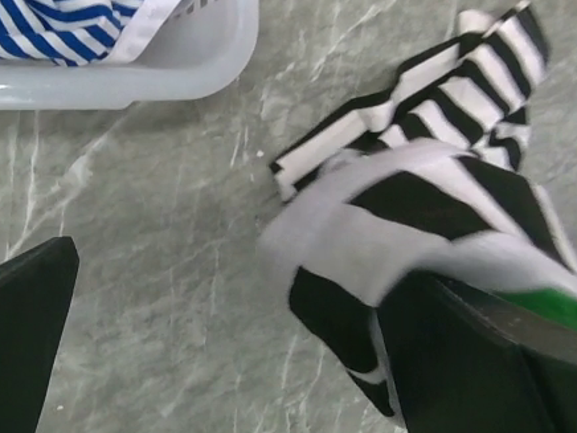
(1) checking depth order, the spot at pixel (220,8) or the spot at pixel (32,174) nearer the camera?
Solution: From the camera's viewpoint, the closer of the spot at pixel (220,8) and the spot at pixel (32,174) is the spot at pixel (220,8).
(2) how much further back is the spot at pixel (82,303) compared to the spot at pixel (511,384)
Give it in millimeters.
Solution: Relative to the camera, the spot at pixel (82,303) is deeper than the spot at pixel (511,384) by 242 mm.
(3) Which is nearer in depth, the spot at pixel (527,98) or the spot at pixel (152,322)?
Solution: Between the spot at pixel (527,98) and the spot at pixel (152,322), the lens is nearest to the spot at pixel (152,322).
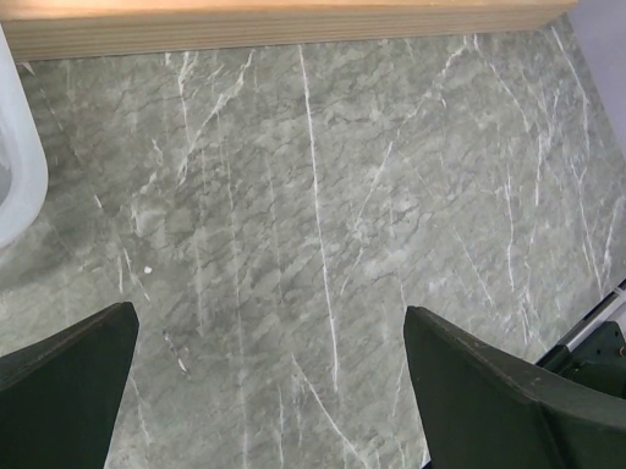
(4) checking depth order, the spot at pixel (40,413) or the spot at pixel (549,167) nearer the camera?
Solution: From the camera's viewpoint, the closer of the spot at pixel (40,413) and the spot at pixel (549,167) is the spot at pixel (40,413).
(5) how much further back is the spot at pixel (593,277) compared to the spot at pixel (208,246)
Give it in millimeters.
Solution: Relative to the camera, the spot at pixel (593,277) is deeper than the spot at pixel (208,246) by 214 mm.
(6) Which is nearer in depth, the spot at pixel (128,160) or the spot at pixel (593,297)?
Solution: Between the spot at pixel (128,160) and the spot at pixel (593,297), the lens is nearest to the spot at pixel (128,160).
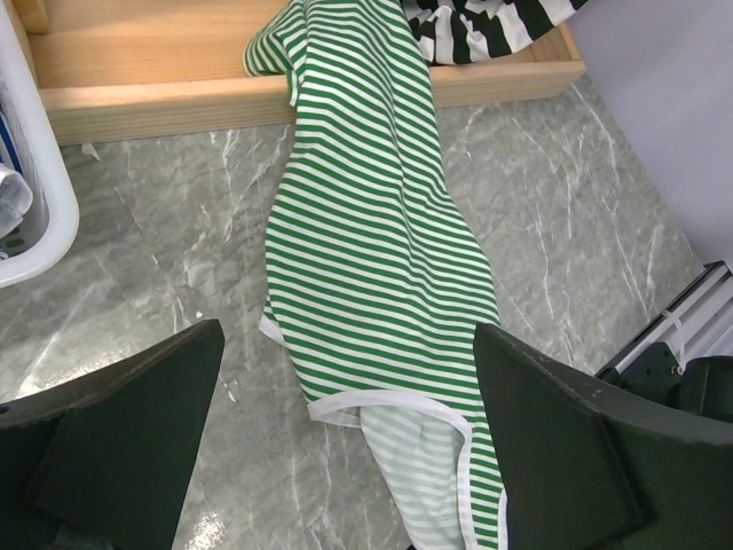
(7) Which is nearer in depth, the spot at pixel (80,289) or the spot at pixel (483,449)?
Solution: Between the spot at pixel (80,289) and the spot at pixel (483,449), the lens is nearest to the spot at pixel (80,289).
